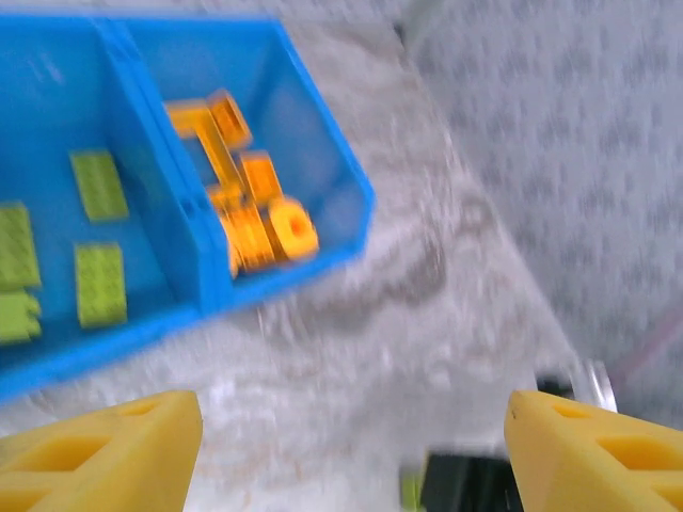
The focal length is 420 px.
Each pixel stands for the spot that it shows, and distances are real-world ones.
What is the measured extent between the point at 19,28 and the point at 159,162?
130 mm

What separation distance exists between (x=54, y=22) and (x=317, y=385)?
35.3cm

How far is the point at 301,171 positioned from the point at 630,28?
0.431 metres

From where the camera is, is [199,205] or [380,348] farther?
[380,348]

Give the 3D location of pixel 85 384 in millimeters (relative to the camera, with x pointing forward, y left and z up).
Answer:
(313, 197, -97)

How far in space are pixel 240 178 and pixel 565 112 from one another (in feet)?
1.495

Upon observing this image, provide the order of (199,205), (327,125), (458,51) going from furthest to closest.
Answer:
1. (458,51)
2. (327,125)
3. (199,205)

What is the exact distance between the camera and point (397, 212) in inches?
20.82

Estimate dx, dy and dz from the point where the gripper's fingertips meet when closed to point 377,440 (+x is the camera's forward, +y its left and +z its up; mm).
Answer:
(308, -28, -141)

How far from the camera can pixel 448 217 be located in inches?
22.43

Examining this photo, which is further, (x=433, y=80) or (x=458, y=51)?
(x=433, y=80)

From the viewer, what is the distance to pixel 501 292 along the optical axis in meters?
0.560

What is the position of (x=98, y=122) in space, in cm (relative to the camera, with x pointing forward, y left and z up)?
(38.9, 23.3, 12.6)

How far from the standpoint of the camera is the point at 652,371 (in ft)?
1.881

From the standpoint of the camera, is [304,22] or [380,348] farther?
[304,22]

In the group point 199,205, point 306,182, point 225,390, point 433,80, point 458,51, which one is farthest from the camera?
point 433,80

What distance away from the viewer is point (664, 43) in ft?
1.552

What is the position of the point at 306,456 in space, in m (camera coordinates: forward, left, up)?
(0.366, 0.035, -0.175)

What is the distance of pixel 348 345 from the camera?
426mm

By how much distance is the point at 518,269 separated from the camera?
0.594 m

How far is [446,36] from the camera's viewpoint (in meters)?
0.694

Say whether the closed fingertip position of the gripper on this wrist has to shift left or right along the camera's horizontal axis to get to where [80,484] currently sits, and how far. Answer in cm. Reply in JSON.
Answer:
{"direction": "left", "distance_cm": 3.7}

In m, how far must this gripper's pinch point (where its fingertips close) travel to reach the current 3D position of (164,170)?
0.253

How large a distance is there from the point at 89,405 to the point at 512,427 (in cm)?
32.6

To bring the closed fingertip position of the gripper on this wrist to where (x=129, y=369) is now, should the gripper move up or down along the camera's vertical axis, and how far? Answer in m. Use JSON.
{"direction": "down", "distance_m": 0.055}

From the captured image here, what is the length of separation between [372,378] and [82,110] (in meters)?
0.369

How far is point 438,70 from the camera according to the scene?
2.381ft
